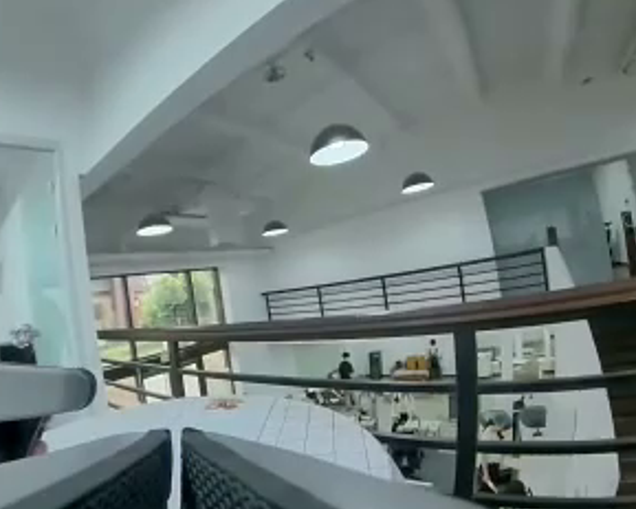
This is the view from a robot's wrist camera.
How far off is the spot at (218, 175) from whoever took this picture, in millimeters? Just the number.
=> 5798
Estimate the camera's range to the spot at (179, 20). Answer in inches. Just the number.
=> 57.0
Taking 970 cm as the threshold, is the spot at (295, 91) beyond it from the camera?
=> nope
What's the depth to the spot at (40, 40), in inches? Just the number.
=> 67.0
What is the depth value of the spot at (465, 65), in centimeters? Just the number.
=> 468.8
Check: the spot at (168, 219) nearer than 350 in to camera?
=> yep
